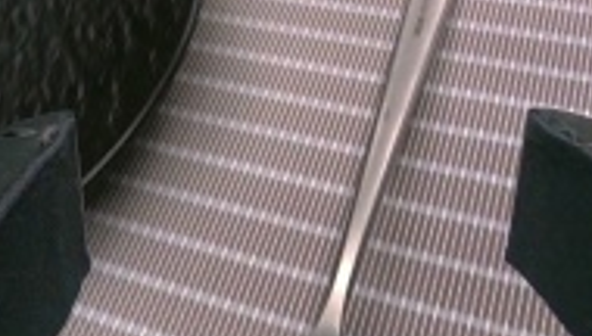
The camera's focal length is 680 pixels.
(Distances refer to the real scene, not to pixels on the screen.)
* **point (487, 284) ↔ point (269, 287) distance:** 0.051 meters.
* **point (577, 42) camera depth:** 0.195 meters.
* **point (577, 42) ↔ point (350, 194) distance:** 0.079 meters.
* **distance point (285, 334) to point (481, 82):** 0.089 meters.
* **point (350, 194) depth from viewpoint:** 0.177 meters.
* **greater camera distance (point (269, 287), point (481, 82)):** Point (481, 82).
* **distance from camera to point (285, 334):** 0.158 meters.
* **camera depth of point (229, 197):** 0.180 meters.
